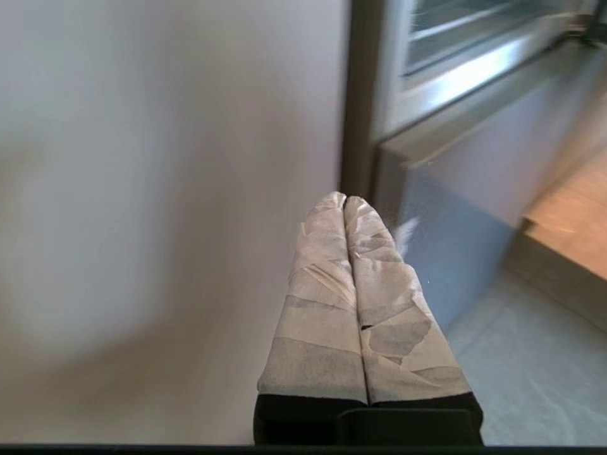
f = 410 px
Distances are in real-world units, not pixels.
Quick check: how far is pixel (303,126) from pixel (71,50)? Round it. I get 23 centimetres.
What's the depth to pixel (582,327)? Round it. The depth is 116 centimetres.
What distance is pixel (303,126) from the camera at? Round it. Its depth is about 43 centimetres.
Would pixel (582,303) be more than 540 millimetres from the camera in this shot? yes
